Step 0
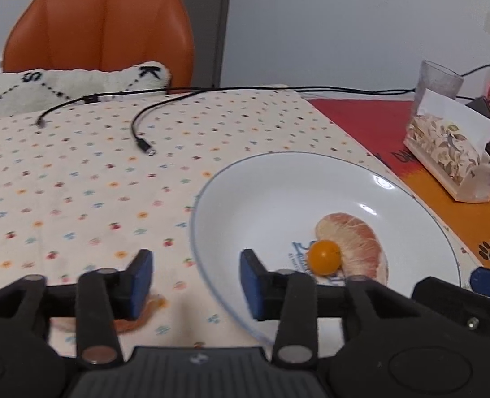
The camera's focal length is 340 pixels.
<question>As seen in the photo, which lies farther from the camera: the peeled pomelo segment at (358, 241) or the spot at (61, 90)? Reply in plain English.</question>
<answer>Out of the peeled pomelo segment at (358, 241) and the spot at (61, 90), the one further from the camera is the spot at (61, 90).</answer>
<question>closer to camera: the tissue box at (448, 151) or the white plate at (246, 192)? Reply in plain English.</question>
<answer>Comparing the tissue box at (448, 151) with the white plate at (246, 192), the nearer to the camera is the white plate.</answer>
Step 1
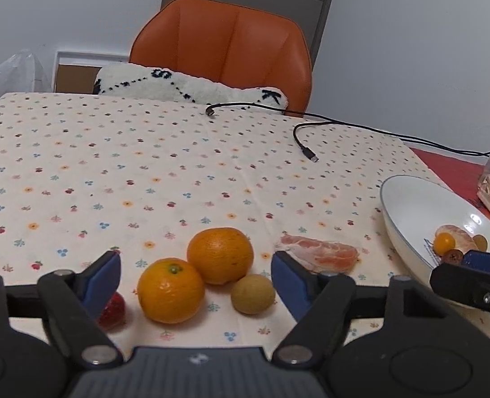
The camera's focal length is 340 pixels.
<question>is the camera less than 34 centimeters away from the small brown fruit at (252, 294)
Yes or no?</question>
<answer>yes</answer>
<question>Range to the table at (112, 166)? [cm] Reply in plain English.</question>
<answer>In camera coordinates, the table at (112, 166) has a depth of 30.4 centimeters.</answer>
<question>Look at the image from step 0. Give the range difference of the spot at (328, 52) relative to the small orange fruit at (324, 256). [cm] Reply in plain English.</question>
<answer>The extra depth of the spot at (328, 52) over the small orange fruit at (324, 256) is 84.8 centimeters.</answer>
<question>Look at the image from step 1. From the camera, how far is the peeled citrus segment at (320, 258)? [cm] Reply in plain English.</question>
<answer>The range from the camera to the peeled citrus segment at (320, 258) is 24.9 centimeters.</answer>
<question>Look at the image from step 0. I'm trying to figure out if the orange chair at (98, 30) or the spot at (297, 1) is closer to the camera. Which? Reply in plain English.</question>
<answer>Between the orange chair at (98, 30) and the spot at (297, 1), the one more in the foreground is the orange chair at (98, 30).</answer>
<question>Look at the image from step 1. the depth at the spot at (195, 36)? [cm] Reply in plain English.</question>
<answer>Relative to the camera, the spot at (195, 36) sits at a depth of 81.8 centimeters.</answer>
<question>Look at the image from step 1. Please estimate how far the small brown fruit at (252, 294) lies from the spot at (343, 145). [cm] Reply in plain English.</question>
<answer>The Euclidean distance from the small brown fruit at (252, 294) to the spot at (343, 145) measures 37.9 centimeters.</answer>
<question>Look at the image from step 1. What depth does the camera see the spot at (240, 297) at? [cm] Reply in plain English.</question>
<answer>Looking through the camera, the spot at (240, 297) is about 20.1 centimeters away.</answer>
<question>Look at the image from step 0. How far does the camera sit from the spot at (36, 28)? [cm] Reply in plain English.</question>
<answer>The depth at the spot at (36, 28) is 60.8 centimeters.</answer>
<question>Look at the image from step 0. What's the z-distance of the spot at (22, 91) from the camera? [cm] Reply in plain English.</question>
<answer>In camera coordinates, the spot at (22, 91) has a depth of 57.3 centimeters.</answer>
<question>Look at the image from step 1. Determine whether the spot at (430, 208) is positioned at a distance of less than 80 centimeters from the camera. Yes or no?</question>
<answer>yes</answer>
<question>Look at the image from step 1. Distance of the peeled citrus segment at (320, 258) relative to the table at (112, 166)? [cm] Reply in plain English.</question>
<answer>In the real scene, the table at (112, 166) and the peeled citrus segment at (320, 258) are separated by 20.9 centimeters, point to point.</answer>
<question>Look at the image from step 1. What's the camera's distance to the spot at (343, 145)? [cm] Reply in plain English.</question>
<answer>From where the picture was taken, the spot at (343, 145) is about 51.7 centimeters away.</answer>
